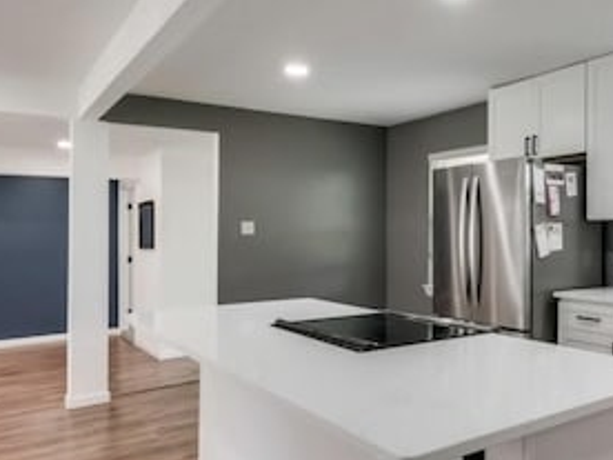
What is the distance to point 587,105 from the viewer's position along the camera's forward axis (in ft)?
11.4

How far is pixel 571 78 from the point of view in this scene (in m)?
3.59

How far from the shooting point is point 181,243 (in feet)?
20.7

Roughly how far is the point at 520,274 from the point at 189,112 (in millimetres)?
3154

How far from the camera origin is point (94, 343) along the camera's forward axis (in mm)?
4789

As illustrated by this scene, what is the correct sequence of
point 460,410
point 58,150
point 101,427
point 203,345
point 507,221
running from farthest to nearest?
1. point 58,150
2. point 101,427
3. point 507,221
4. point 203,345
5. point 460,410

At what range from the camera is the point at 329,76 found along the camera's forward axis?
4.23 meters

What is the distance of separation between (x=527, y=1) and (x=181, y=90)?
2.91 m

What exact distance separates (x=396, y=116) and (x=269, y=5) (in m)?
2.79

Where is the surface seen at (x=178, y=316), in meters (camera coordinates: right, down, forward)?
(-0.55, 0.40, 2.81)

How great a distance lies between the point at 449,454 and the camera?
3.23ft

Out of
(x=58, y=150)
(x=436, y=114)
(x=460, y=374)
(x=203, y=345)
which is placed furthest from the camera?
(x=58, y=150)

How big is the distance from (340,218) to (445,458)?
16.0 ft

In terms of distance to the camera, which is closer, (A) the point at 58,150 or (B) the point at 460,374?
(B) the point at 460,374

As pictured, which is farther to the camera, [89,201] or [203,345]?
[89,201]

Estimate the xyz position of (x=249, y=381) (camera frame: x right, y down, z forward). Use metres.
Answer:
(-0.13, 0.39, 1.54)

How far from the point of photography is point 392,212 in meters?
5.95

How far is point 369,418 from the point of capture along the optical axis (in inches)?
45.7

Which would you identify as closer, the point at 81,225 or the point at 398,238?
the point at 81,225

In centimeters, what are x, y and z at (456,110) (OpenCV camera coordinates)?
(138, -108, 507)

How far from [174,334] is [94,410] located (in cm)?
274

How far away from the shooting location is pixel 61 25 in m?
3.44

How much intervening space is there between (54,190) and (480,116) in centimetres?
541
